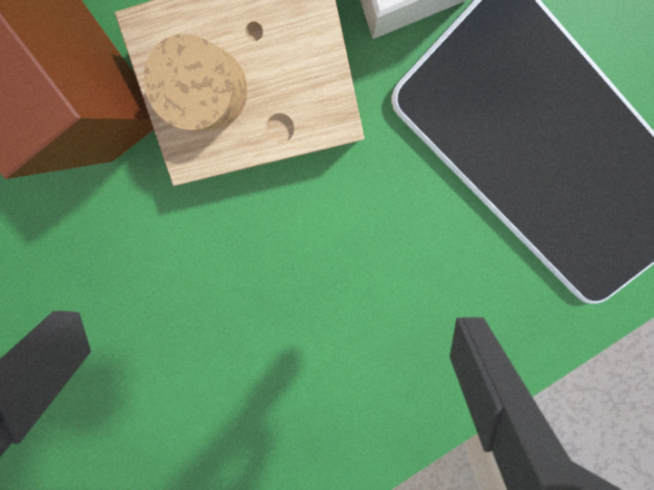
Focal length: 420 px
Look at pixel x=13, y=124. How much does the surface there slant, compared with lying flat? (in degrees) 0 degrees
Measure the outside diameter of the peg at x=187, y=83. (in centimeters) 3 cm
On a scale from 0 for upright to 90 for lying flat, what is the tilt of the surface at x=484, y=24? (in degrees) 90 degrees
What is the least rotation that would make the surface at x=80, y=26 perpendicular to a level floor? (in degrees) 0 degrees
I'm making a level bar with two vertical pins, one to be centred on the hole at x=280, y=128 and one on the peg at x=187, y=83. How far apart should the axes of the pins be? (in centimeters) 3 cm
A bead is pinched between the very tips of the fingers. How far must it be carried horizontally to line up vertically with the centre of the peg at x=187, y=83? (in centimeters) 8 cm
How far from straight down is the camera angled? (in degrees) 17 degrees
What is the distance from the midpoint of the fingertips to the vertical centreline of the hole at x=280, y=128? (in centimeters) 6 cm
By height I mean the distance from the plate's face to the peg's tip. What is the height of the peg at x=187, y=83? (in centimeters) 2 cm
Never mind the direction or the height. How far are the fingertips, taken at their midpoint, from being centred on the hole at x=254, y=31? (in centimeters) 10 cm
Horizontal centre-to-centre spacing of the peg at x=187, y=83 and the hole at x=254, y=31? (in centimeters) 3 cm
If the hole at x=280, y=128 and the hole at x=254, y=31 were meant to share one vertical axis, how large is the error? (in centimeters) 4 cm
